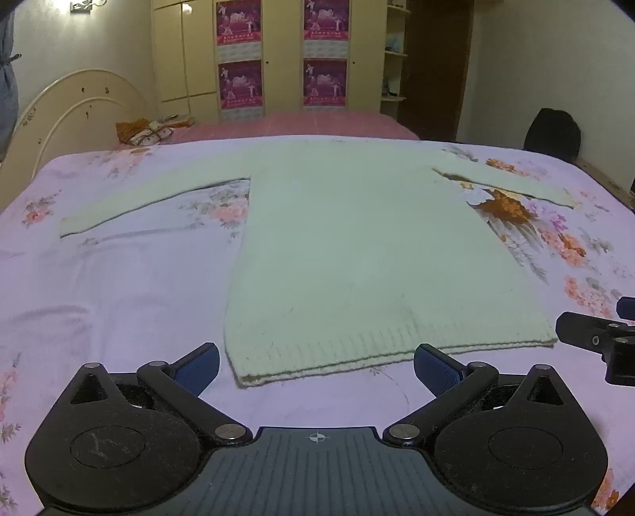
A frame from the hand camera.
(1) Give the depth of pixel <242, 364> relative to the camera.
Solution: 24 centimeters.
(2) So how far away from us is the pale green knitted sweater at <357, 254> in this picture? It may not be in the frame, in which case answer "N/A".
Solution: 35 centimeters.
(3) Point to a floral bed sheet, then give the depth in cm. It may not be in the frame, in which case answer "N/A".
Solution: <118, 301>, 29 centimeters
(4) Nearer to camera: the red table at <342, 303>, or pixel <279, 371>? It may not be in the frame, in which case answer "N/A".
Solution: N/A
